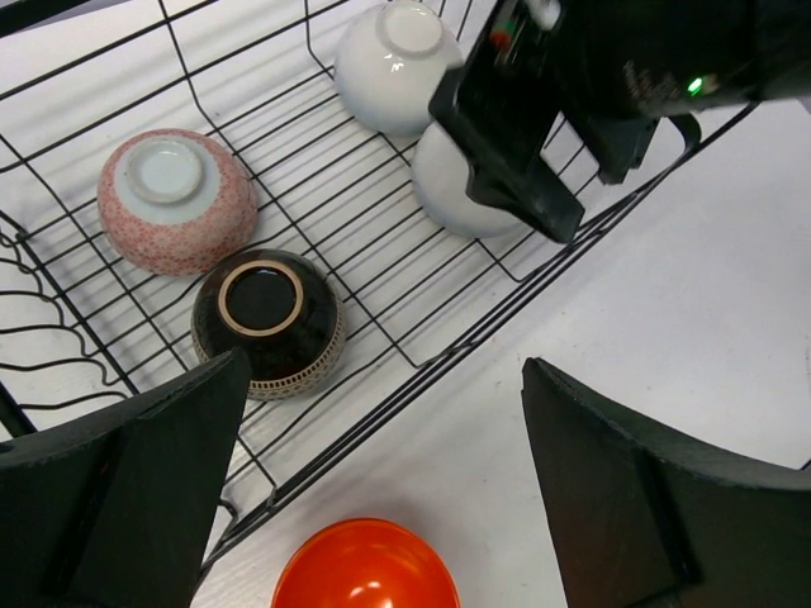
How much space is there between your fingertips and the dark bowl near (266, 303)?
about 191 millimetres

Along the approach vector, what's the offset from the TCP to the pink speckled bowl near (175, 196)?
about 190 millimetres

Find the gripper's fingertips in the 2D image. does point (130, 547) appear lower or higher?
lower

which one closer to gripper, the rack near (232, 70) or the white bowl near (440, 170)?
the white bowl

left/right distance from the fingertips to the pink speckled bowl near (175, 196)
left 153 millimetres

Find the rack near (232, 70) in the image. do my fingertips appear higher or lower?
lower

